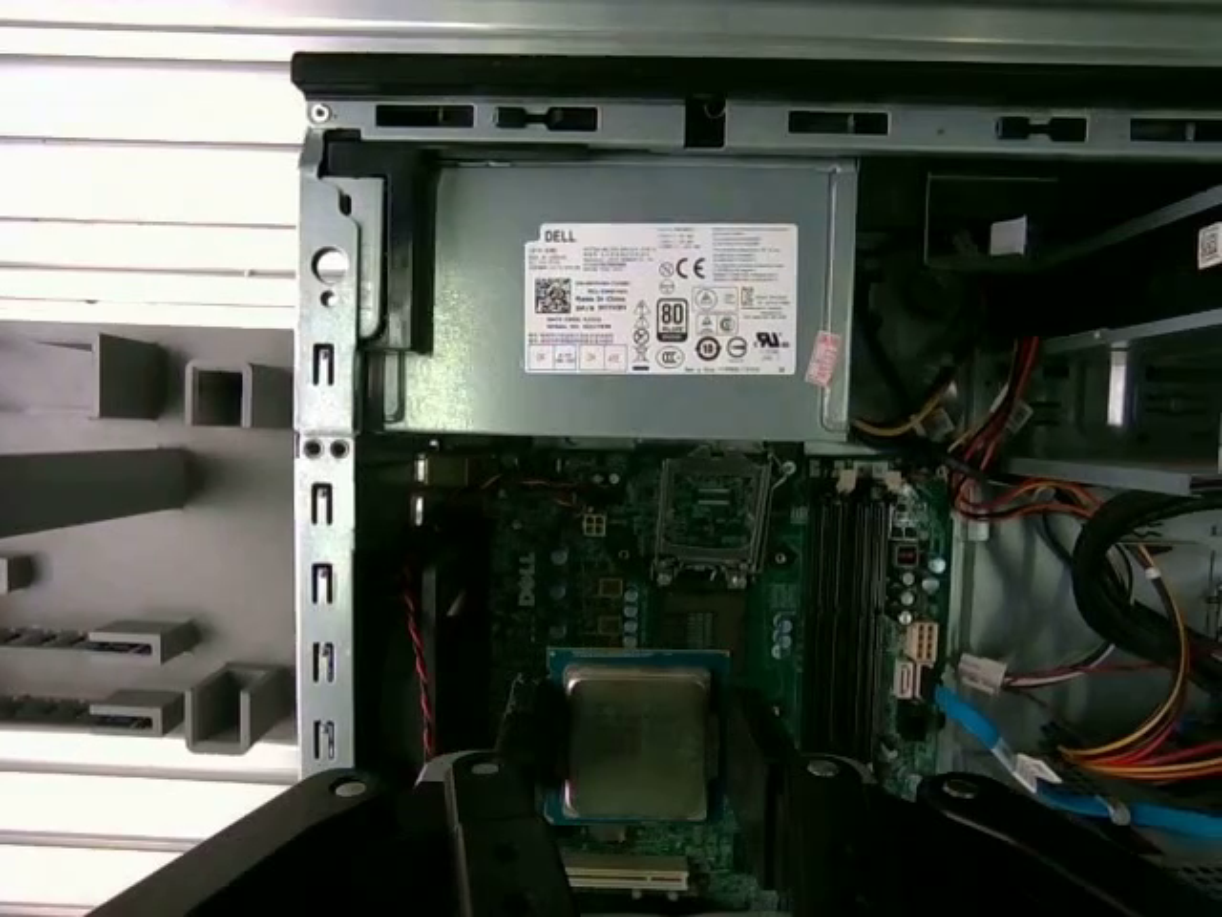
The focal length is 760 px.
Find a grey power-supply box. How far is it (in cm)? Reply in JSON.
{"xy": [631, 295], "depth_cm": 21.6}
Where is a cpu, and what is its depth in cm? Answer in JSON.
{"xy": [634, 744], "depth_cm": 15.3}
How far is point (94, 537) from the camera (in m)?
0.379
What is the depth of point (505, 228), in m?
0.215
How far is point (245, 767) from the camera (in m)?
0.387
